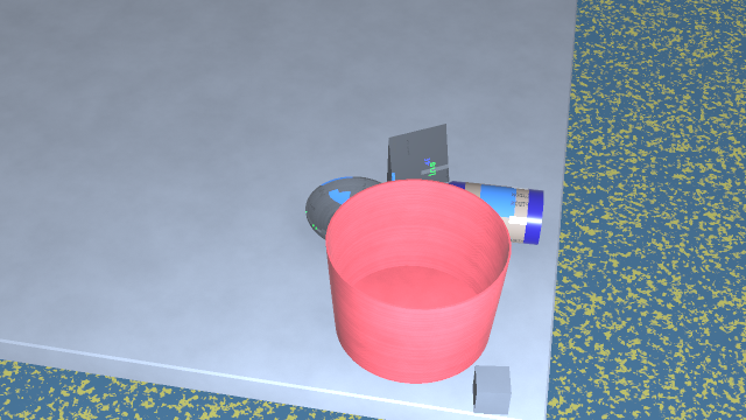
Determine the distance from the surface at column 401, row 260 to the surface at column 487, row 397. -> approx. 19.1 centimetres
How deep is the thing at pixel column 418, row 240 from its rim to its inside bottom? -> approx. 10.5 centimetres
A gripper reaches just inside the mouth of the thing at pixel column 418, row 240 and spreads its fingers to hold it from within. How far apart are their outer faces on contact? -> approx. 16.0 centimetres
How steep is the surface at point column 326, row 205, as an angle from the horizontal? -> approx. 38 degrees
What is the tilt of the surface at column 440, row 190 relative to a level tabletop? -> approx. 86 degrees
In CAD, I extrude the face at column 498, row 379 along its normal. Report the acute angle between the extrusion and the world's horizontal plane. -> approx. 90 degrees
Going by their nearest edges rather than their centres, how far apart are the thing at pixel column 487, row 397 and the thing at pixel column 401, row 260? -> approx. 1.6 centimetres
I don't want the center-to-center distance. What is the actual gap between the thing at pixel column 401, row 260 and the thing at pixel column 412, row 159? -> approx. 10.4 centimetres
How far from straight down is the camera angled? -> approx. 47 degrees
